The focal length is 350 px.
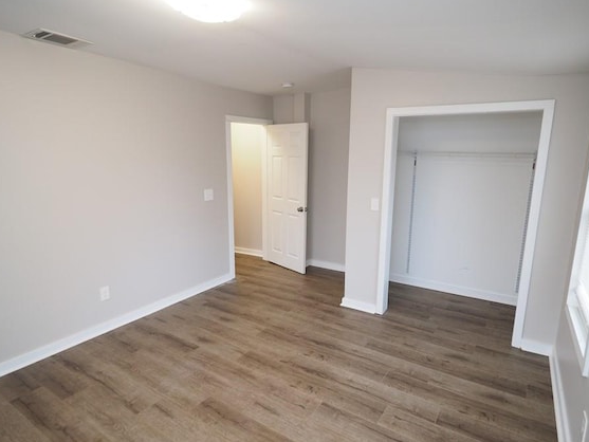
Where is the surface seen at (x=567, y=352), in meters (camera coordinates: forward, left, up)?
(2.30, -1.85, -0.89)

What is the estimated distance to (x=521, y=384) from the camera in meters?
2.55

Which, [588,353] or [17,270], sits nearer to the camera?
[588,353]

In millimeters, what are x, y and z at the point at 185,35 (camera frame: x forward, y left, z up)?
(2417, 732, 1251)

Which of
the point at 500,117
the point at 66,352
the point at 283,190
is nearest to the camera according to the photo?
the point at 66,352

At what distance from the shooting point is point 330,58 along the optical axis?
9.64 ft

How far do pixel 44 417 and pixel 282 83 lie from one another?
363 cm

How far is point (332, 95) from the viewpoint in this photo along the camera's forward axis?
4.74 metres

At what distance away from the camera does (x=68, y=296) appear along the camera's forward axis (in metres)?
3.04

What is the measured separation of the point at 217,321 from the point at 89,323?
1.12 m

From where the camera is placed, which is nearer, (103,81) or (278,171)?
(103,81)

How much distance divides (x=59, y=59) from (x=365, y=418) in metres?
3.42

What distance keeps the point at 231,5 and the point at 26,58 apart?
1.80 meters

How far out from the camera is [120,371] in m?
2.73

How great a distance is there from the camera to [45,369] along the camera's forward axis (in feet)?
9.07

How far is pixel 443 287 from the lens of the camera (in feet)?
14.3

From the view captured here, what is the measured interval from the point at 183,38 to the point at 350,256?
2.51m

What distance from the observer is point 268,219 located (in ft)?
17.8

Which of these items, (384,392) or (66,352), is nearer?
(384,392)

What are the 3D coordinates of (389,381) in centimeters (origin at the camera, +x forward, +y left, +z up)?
(260, -72, -121)

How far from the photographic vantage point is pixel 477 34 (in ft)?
6.37

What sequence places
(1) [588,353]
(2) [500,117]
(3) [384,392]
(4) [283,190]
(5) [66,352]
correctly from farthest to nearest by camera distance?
1. (4) [283,190]
2. (2) [500,117]
3. (5) [66,352]
4. (3) [384,392]
5. (1) [588,353]

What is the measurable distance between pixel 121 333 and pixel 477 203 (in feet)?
13.1
